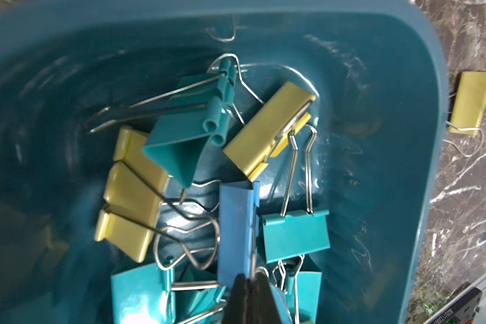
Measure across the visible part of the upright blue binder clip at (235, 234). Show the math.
Real size ≈ 1.9 cm
Edge pixels: (220, 234), (255, 235)
Apparent size = √((255 - 220)² + (235 - 234)²) = 35 px
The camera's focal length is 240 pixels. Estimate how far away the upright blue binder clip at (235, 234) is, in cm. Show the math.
Distance from the camera = focal length × real size / apparent size = 240 × 1.9 / 35 = 13.0 cm
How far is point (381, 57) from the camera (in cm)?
9.8
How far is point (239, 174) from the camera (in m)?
0.138
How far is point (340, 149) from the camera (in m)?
0.147
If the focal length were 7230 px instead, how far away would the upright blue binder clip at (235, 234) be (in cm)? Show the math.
Distance from the camera = focal length × real size / apparent size = 7230 × 1.9 / 35 = 392.5 cm
